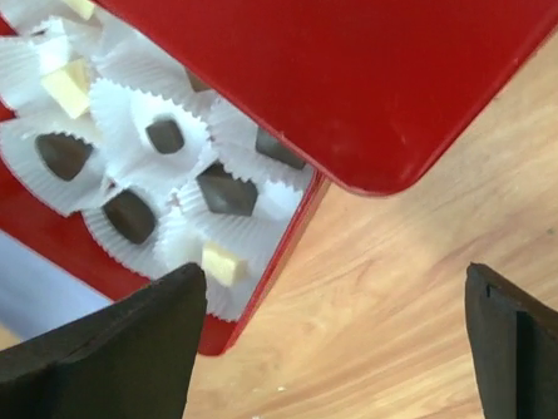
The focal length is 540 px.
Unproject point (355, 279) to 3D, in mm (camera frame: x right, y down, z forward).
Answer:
(47, 42, 322)

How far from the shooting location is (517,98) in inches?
8.59

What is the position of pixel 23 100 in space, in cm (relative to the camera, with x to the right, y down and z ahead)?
(-14.0, -6.0, 32.0)

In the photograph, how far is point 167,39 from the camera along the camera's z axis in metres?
0.199

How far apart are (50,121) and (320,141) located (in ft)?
0.638

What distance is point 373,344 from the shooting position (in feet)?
1.138

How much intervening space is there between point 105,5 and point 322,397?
310mm

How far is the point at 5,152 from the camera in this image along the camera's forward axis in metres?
0.343

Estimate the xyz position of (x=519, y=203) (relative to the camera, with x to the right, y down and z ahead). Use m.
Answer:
(0.115, -0.003, 0.245)

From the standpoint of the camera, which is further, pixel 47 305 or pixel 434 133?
pixel 47 305

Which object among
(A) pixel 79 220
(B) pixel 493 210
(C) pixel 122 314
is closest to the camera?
(C) pixel 122 314

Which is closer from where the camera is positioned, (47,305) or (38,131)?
(38,131)

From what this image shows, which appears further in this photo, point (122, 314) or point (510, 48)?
point (510, 48)

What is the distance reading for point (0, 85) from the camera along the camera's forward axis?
310 mm

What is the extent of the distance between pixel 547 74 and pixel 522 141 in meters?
0.032

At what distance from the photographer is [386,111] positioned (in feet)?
0.592

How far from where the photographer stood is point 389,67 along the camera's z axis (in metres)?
0.175

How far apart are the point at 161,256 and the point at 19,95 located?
119 millimetres

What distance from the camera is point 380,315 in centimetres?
32.9

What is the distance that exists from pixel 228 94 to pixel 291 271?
16.6cm

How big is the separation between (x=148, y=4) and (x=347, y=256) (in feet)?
0.580

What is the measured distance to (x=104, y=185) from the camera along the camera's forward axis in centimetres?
33.9

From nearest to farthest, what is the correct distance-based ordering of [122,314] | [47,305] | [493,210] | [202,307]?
[122,314] < [202,307] < [493,210] < [47,305]
